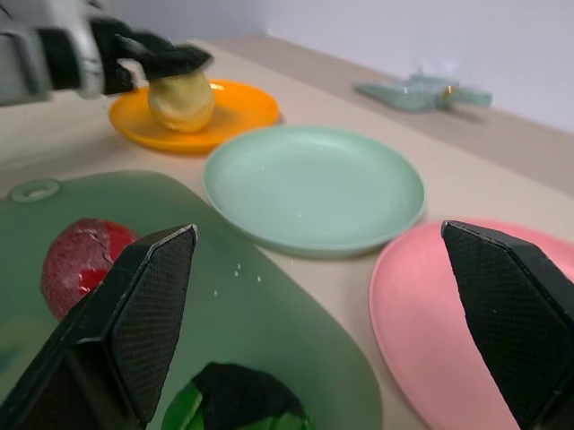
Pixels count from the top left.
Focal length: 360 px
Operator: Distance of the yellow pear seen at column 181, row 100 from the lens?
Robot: 36.5 centimetres.
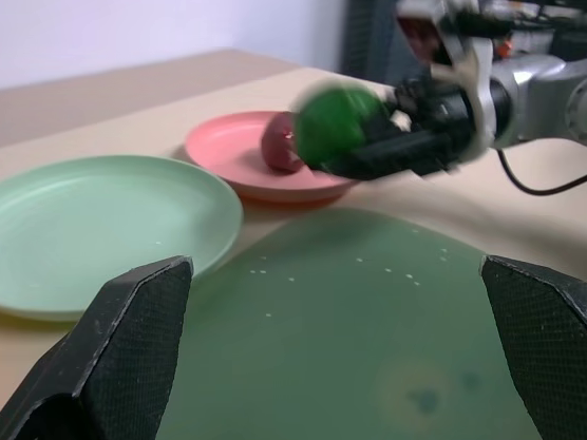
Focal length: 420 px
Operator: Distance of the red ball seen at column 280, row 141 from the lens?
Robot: 38.9 centimetres.
